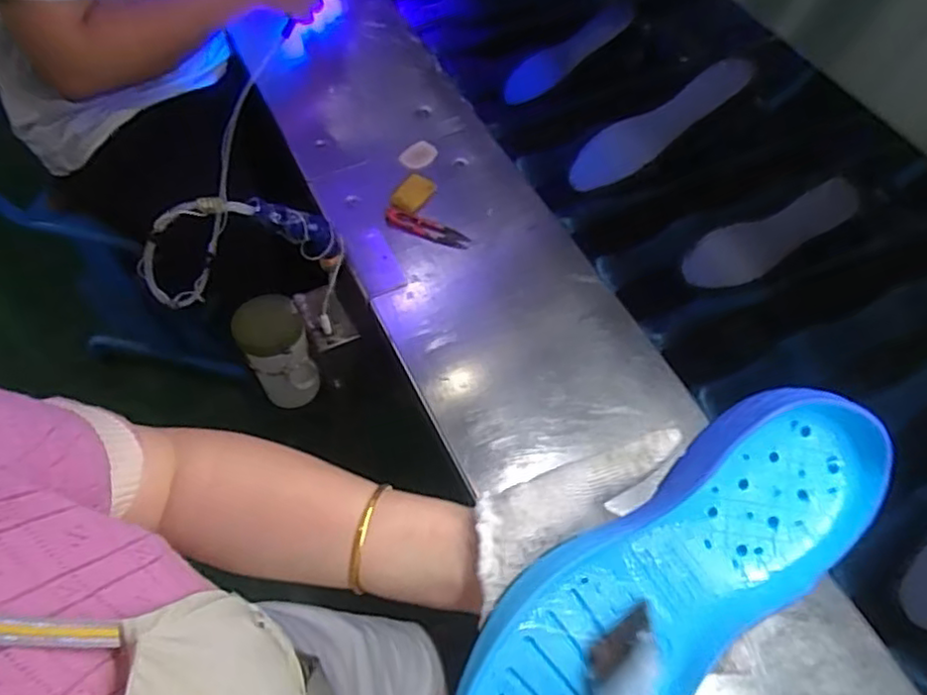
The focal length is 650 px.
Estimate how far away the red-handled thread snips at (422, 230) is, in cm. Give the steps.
Endpoints: (385, 214), (469, 244)
Real span ≈ 10.1 cm
Apparent span = √((469 - 385)² + (244 - 214)²) = 89 px
Depth = focal length × real span / apparent span = 650 × 10.1 / 89 = 73.8 cm
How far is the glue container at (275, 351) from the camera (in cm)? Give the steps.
Endpoints: (250, 299), (309, 403)
Real span ≈ 14.0 cm
Apparent span = √((309 - 250)² + (403 - 299)²) = 120 px
Depth = focal length × real span / apparent span = 650 × 14.0 / 120 = 75.8 cm
